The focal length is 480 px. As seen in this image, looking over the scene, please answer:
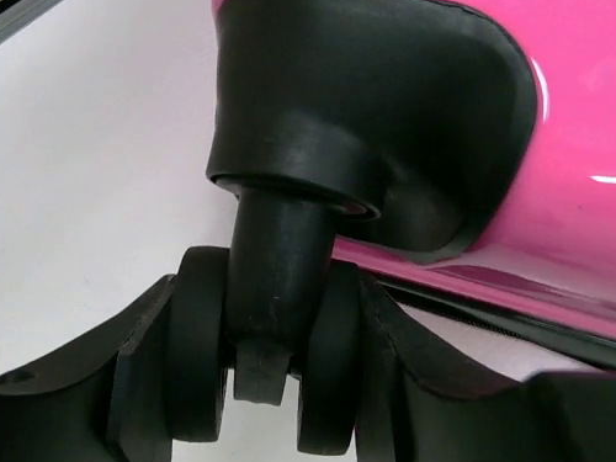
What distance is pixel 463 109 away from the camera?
0.354 feet

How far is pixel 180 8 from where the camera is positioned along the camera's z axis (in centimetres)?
34.0

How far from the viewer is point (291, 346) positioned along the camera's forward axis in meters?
0.111

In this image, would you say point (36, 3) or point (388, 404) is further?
point (36, 3)

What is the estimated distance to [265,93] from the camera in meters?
0.105

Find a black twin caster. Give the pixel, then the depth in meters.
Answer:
[312,88], 0.104 meters

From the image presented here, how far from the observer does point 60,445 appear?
2.32 inches

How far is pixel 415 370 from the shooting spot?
7.5 cm

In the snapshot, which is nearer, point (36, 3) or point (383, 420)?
point (383, 420)

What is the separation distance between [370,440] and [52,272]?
0.283 meters

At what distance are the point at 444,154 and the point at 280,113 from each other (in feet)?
0.129

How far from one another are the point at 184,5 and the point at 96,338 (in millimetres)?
313

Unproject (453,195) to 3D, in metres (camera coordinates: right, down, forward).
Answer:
(0.035, -0.009, 0.119)

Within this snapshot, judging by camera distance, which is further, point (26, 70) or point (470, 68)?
point (26, 70)

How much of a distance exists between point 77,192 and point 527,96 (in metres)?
0.296

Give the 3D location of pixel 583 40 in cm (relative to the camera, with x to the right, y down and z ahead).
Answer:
(5.7, -4.0, 10.2)

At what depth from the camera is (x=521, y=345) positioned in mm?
306

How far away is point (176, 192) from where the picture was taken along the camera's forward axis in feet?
1.051
